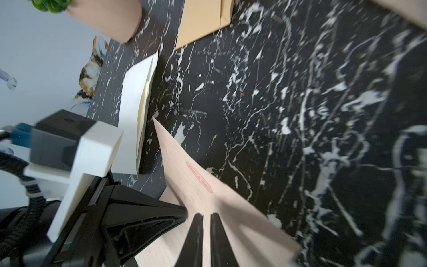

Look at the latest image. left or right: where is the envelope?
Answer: left
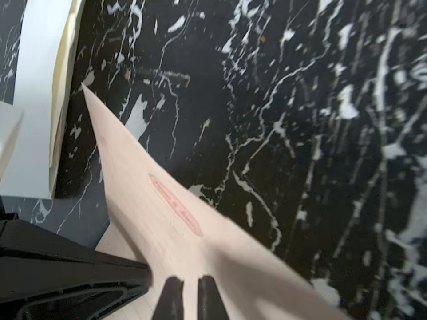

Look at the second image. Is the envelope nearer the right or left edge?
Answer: left
